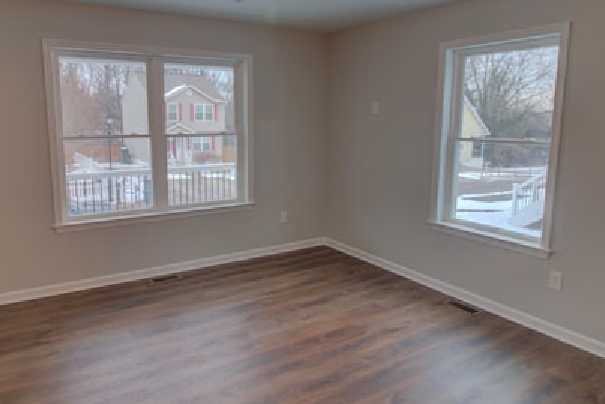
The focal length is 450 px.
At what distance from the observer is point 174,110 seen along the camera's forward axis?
13.1ft

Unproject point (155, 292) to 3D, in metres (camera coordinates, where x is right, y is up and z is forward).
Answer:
(-1.23, -0.75, 3.69)

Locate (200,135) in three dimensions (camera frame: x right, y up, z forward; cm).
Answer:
(-97, 63, 420)

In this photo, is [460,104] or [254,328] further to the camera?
[460,104]

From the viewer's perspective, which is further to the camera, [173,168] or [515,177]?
[173,168]

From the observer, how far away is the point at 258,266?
440 centimetres

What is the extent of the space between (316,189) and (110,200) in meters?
2.19

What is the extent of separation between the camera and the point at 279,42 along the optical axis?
447cm

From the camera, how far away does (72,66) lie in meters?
3.46

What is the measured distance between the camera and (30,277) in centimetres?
346

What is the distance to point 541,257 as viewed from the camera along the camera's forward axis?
3.21 meters

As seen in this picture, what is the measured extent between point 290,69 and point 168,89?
1291mm

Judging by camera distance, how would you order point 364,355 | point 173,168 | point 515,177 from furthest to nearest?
point 173,168
point 515,177
point 364,355

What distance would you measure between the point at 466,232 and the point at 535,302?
2.27 ft

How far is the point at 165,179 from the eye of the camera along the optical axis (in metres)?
4.04

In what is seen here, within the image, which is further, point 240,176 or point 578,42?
point 240,176

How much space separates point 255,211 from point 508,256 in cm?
232

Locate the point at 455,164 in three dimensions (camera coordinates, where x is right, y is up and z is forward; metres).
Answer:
(1.24, 0.31, 3.82)

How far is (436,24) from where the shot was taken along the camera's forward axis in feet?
12.2

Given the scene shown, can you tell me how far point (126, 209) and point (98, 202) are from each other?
0.25 m

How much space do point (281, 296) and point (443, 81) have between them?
2.17 metres

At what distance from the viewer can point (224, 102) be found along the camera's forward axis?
4.33 metres

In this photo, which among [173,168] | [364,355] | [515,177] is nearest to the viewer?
[364,355]
